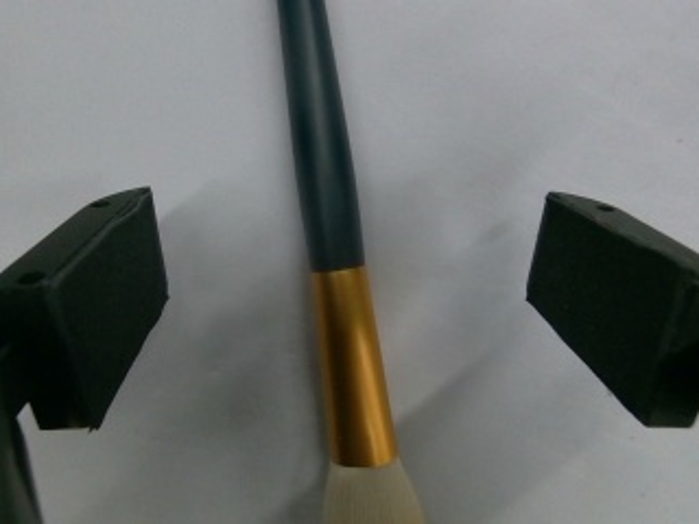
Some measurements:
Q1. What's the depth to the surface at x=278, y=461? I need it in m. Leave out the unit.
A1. 0.118

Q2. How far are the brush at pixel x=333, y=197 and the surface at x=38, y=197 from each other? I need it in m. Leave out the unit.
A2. 0.067

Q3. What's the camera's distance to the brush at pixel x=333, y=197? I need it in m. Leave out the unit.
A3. 0.106

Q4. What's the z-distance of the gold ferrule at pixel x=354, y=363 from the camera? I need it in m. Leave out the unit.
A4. 0.104

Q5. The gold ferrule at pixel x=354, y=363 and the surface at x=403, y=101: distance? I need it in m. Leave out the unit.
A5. 0.062

